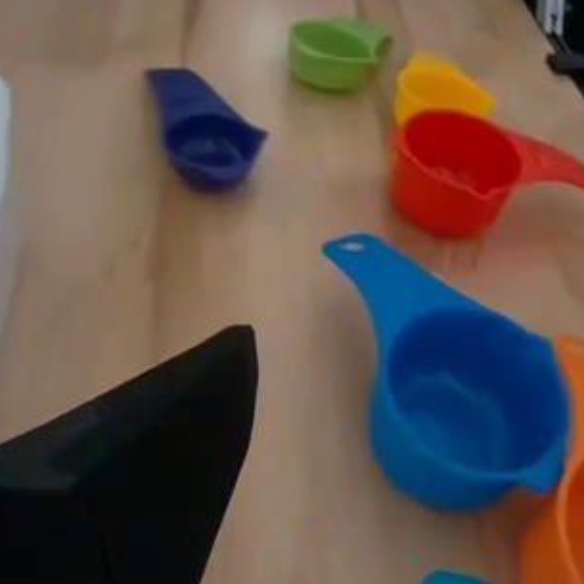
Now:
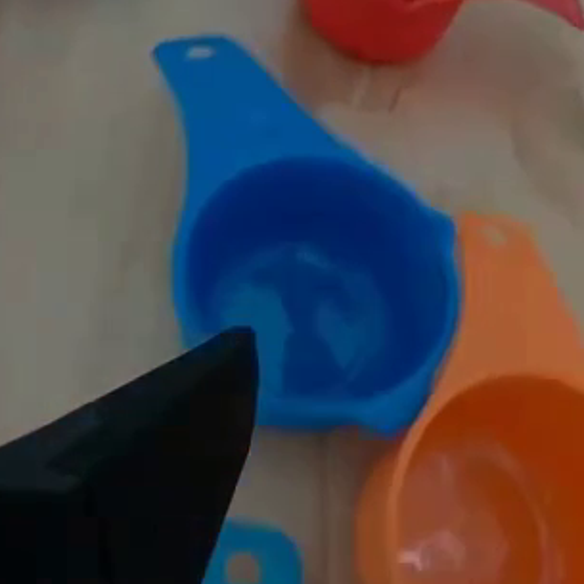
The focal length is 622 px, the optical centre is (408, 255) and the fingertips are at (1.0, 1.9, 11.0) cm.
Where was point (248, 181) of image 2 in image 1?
[411, 330]
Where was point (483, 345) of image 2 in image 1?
out of view
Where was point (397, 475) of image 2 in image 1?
[560, 520]
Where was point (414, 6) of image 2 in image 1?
[487, 197]
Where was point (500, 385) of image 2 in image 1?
out of view
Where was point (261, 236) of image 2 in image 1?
[418, 370]
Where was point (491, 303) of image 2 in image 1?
out of view
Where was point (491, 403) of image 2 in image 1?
out of view
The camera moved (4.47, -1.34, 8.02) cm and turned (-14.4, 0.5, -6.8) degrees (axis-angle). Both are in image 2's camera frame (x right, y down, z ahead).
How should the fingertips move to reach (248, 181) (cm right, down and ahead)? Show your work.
In image 1: (411, 330)
Lens distortion: small
Corrected for the turn = (411, 330) rotated by (14.4, -0.5, 6.8) degrees = (406, 173)
Parallax in x = 406 - 248 = 158 px
Pixels from centre = 406 - 408 = -2 px
Depth = (focal length * move right - pixels from centre * move ahead) / parallax = (622 * 4.47 - (-2) * 8.02) / 158 = (2780.34 - (-16.04)) / 158 = 2796.38 / 158 = 17.7 cm
Right of the camera = (x - centre x) * depth / focal length = (248 - 408) * 17.7 / 622 = -4.6 cm
Down from the camera = (y - centre y) * depth / focal length = (181 - 255) * 17.7 / 622 = -2.1 cm
Offset = (right, down, depth) - fingertips = (-4.6, -2.1, 17.7) - (1.0, 1.9, 11.0) = (-5.6, -4.0, 6.7) cm
Is that point where the fingertips would close? no
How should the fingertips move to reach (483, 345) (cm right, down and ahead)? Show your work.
In image 1: out of view, so can't triangulate
Depth by eye ≈ 17.1 cm
Right of the camera = (x - centre x) * depth / focal length = (483 - 408) * 17.1 / 622 = 2.1 cm
Down from the camera = (y - centre y) * depth / focal length = (345 - 255) * 17.1 / 622 = 2.5 cm
Offset = (right, down, depth) - fingertips = (2.1, 2.5, 17.1) - (1.0, 1.9, 11.0) = (1.1, 0.6, 6.1) cm
Is that point where the fingertips would close? no
